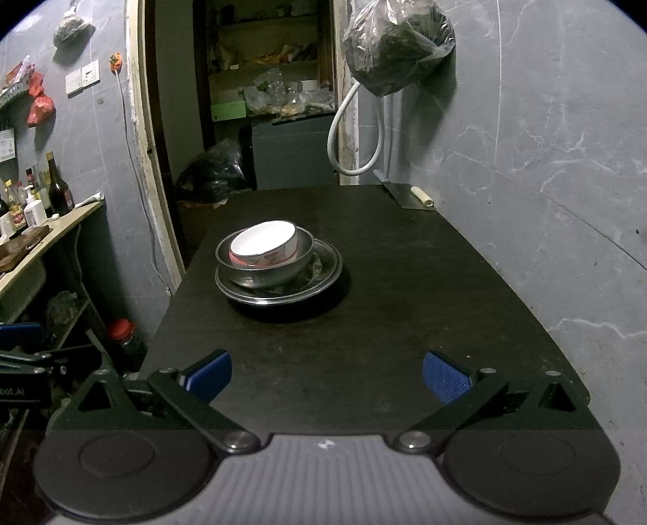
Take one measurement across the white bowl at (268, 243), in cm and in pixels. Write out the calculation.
True size ≈ 8.8 cm
Edge pixels: (228, 251), (297, 237)
Apparent size = √((297 − 228)² + (251 − 237)²) = 70 px
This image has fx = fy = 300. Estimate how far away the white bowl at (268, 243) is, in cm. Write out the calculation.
Depth = focal length × true size ÷ apparent size = 300 × 8.8 ÷ 70 = 37.7 cm
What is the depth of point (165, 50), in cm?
135.4
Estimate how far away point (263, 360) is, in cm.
29.7
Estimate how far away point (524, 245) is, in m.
0.353
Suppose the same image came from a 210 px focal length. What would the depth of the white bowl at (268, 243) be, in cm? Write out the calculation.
Depth = focal length × true size ÷ apparent size = 210 × 8.8 ÷ 70 = 26.4 cm
